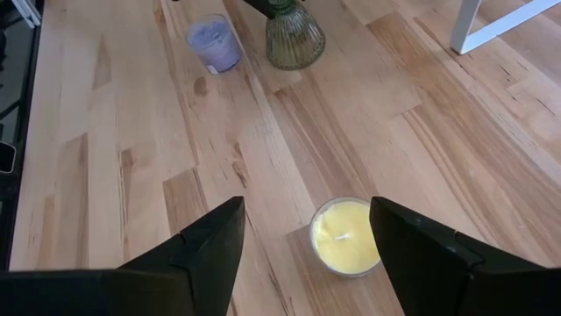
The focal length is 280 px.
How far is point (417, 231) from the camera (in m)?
0.07
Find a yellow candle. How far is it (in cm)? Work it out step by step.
Position in the image: (342, 236)
Opposite edges: (335, 199), (351, 274)
Size in the image = √((351 - 335)² + (274 - 199)²) = 77 px
Physical size ≈ 5.0 cm
Depth = focal length × physical size / size in the image = 280 × 5.0 / 77 = 18.2 cm
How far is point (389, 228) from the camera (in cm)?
9.0
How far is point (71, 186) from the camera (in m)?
0.32
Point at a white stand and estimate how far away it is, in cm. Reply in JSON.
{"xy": [466, 40], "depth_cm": 26.7}
